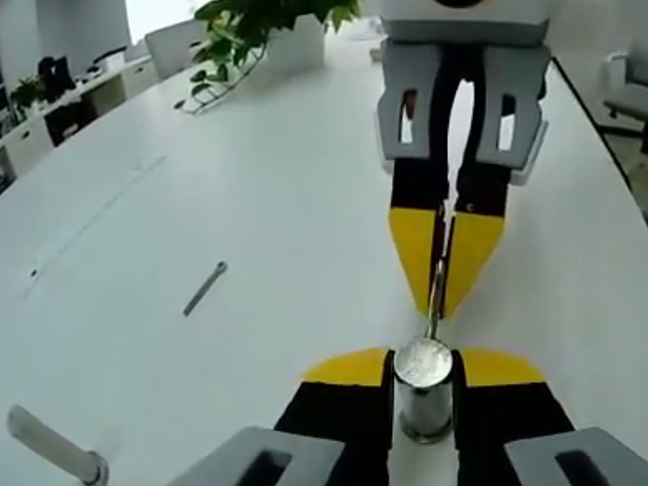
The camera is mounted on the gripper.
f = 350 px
Query: From the camera, how far is point (456, 371)?
Result: 10 cm
Query: How do point (122, 89) and point (411, 410) compare, which is closer to the camera?
Result: Point (411, 410)
Query: how far point (393, 202) from point (122, 89)
Result: 320 cm
Query: Which is closest to the camera between point (642, 408) and point (139, 75)?
Result: Point (642, 408)
Query: What's the distance between point (411, 410) and point (567, 371)?
Result: 9 cm
Query: Depth to point (567, 371), please.
Result: 14 cm
